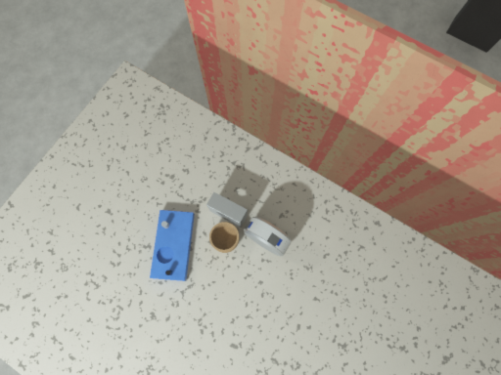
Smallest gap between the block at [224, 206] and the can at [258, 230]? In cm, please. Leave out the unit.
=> 1
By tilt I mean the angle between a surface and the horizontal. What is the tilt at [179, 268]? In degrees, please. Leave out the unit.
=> 0
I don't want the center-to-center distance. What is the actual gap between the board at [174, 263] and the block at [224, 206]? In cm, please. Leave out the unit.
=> 3
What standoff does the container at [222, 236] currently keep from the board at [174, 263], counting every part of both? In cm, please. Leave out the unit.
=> 4
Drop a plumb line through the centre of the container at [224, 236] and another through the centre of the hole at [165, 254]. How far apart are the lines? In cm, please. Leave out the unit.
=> 11
